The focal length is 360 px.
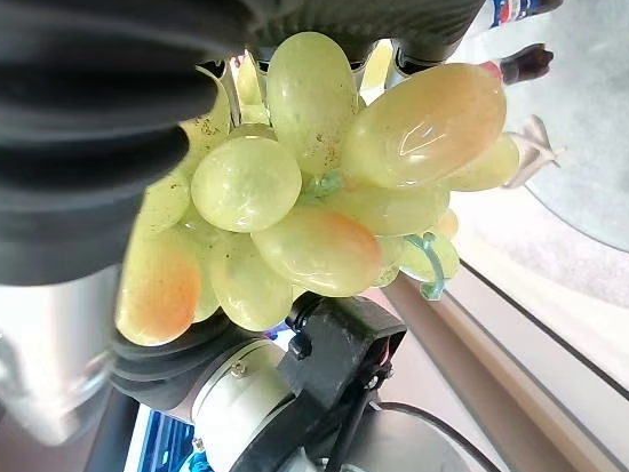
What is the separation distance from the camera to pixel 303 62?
3.58 inches

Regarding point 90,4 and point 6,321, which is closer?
point 90,4

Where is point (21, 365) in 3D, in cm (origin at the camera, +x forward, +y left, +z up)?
(8.7, 7.1, -3.1)

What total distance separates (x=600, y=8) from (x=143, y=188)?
0.72 metres

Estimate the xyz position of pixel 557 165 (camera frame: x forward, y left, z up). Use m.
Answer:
(0.725, -0.481, 0.140)

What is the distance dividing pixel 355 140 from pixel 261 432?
0.405ft

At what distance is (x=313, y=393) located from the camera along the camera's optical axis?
6.07 inches

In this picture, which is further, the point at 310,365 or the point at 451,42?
the point at 310,365

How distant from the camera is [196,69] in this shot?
0.206 feet

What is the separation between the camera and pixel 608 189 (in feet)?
2.11

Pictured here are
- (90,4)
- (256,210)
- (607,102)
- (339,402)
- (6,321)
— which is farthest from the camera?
(607,102)

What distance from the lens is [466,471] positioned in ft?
0.49

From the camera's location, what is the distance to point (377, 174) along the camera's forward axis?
0.287 feet

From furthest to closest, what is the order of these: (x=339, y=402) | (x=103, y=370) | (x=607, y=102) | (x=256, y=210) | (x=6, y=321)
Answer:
1. (x=607, y=102)
2. (x=339, y=402)
3. (x=103, y=370)
4. (x=256, y=210)
5. (x=6, y=321)

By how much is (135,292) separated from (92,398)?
4.4 centimetres

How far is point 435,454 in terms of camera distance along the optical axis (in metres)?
0.16

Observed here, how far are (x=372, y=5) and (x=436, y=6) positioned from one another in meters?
0.01

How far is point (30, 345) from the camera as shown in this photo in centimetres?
8.0

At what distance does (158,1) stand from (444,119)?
0.06 m

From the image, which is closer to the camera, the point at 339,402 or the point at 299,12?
the point at 299,12

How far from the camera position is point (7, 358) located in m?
0.08

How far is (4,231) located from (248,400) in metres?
0.14

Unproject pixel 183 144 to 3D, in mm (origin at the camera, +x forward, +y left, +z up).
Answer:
(68, 24, 17)
